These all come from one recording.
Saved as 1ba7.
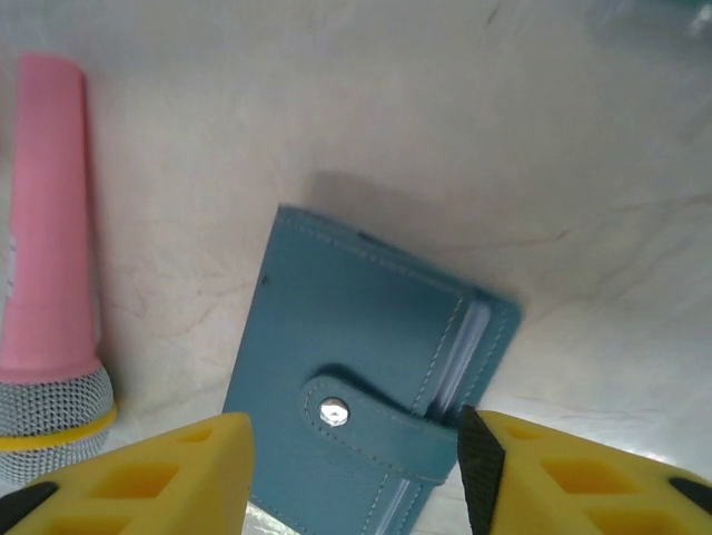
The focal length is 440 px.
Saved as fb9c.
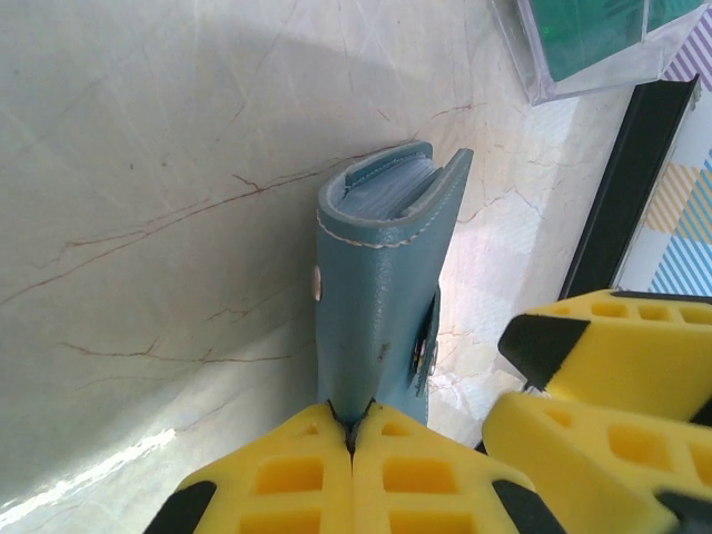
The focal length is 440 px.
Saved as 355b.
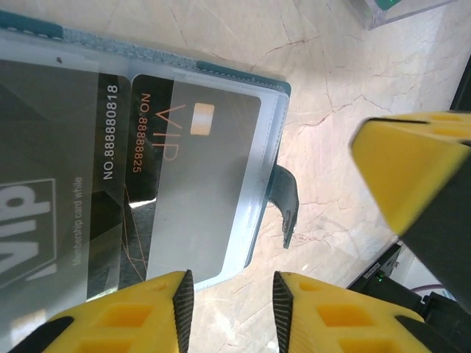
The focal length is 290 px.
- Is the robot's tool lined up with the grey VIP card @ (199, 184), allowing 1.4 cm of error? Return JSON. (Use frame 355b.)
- {"result": false}
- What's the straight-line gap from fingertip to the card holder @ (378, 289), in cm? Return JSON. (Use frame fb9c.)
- {"result_cm": 3.6}
